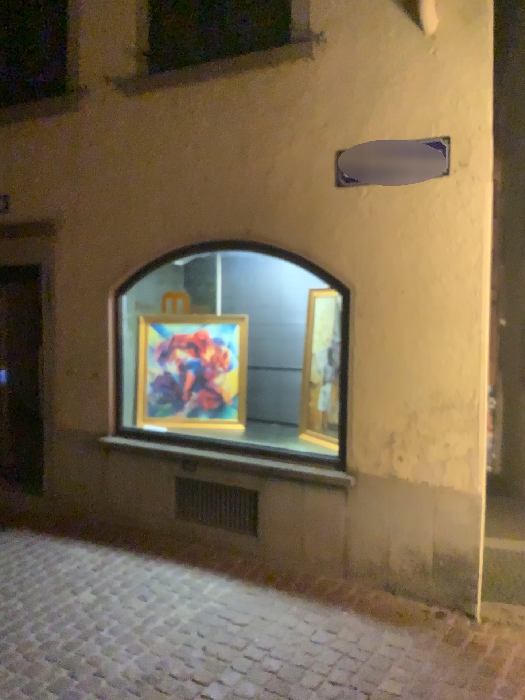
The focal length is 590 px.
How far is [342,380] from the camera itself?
359 centimetres

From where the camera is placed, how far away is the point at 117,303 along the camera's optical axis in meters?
4.50

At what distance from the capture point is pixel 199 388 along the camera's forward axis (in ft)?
15.7

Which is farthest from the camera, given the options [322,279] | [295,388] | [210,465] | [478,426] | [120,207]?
[295,388]

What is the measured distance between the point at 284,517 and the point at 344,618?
802mm

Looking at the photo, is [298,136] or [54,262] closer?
[298,136]

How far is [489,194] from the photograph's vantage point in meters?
3.11

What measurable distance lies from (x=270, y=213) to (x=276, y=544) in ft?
7.03

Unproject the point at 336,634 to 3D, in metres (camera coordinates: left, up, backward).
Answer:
(-0.38, -1.49, -3.02)

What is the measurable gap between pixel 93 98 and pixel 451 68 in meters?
2.66

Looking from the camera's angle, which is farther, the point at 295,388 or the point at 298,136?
the point at 295,388

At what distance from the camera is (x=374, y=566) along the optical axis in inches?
139

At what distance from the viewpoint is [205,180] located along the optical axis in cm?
403

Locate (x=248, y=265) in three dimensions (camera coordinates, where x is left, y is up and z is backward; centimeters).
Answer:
(11, 65, -499)

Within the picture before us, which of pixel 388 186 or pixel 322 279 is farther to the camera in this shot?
pixel 322 279

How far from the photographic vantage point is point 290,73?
12.2 feet

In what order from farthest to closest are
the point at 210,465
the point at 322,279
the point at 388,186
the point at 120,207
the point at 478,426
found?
the point at 120,207, the point at 210,465, the point at 322,279, the point at 388,186, the point at 478,426

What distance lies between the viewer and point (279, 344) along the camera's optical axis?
4887mm

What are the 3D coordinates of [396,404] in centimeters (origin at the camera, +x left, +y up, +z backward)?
(-78, -36, -343)

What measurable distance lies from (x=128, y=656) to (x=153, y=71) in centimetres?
370

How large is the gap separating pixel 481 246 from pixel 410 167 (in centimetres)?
61

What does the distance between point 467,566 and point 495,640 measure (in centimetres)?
37

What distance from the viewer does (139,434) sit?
177 inches
